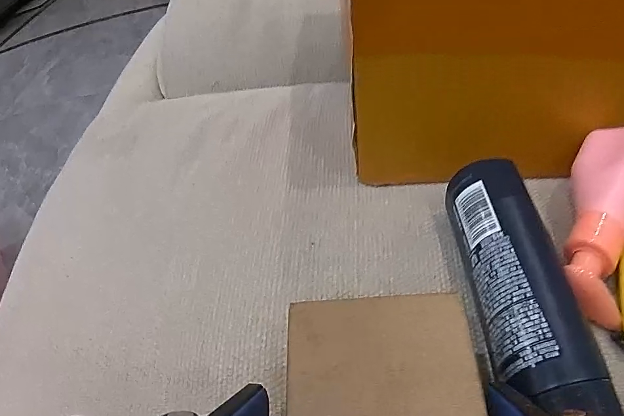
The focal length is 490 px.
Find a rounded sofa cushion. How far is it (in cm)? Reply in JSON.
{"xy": [255, 7], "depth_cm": 38.1}
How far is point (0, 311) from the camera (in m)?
0.219
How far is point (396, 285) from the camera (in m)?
0.219
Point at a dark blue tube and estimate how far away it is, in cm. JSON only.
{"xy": [543, 348], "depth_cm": 15.5}
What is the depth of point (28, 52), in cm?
152.7
